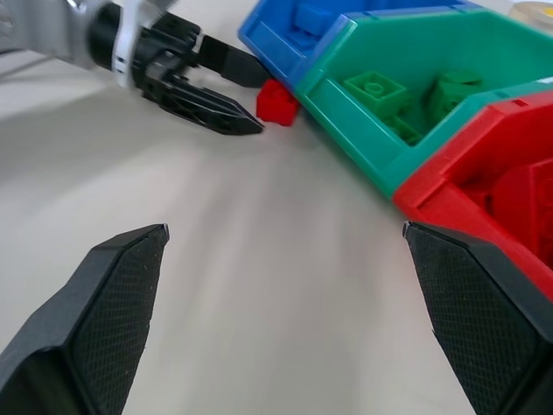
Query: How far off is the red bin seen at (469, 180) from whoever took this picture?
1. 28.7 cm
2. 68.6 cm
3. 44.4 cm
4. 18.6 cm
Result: 4. 18.6 cm
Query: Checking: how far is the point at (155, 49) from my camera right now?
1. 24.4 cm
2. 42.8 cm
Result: 1. 24.4 cm
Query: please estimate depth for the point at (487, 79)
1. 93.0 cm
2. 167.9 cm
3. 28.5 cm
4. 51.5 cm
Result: 3. 28.5 cm
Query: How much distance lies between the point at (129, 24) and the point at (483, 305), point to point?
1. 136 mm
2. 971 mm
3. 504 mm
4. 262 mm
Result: 4. 262 mm
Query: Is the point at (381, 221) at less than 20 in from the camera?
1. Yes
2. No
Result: 1. Yes
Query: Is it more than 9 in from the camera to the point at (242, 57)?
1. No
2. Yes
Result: 2. Yes
